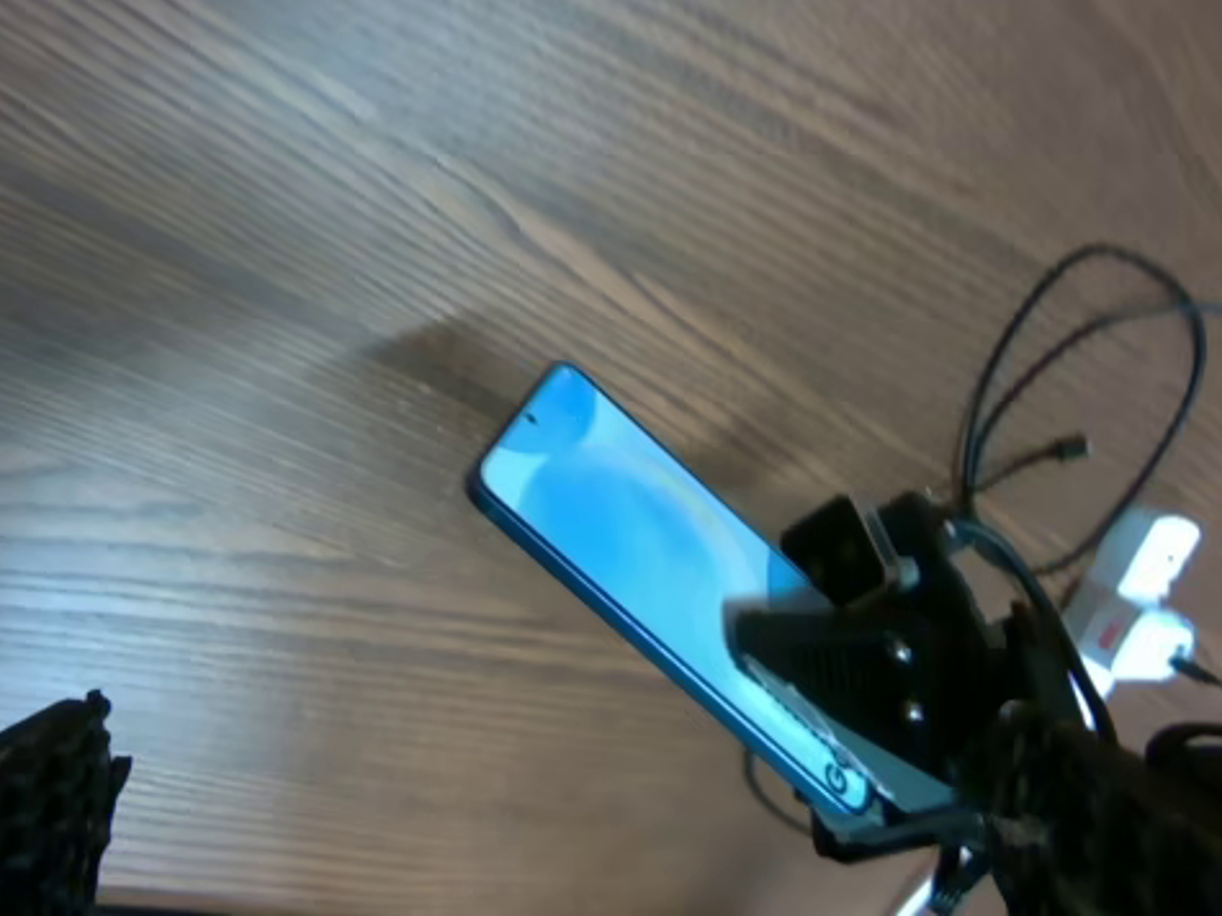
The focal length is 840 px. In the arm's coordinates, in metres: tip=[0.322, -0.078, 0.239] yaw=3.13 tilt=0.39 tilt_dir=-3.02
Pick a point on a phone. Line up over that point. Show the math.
Phone: at (580, 482)
Spot straight below the gripper: (266, 296)
Error right in the image ≈ 0.074 m
Error up in the image ≈ -0.038 m
Image right, in the arm's axes = (cos(yaw), sin(yaw)) = (cos(3.13), sin(3.13)) = (-1.000, 0.012)
Image up, in the arm's axes = (-sin(yaw), cos(yaw)) = (-0.012, -1.000)
Move = error right · image right + error up · image up = 0.074 · (-1.000, 0.012) + (-0.038) · (-0.012, -1.000) = (-0.074, 0.039) m
New position = tip + move = (0.322, -0.078) + (-0.074, 0.039) = (0.248, -0.039) m
Distance to move = √((-0.074)² + 0.039²) = 0.084 m
Lined up before moving (within 0.02 m)? 0.084 ≥ 0.02, so no
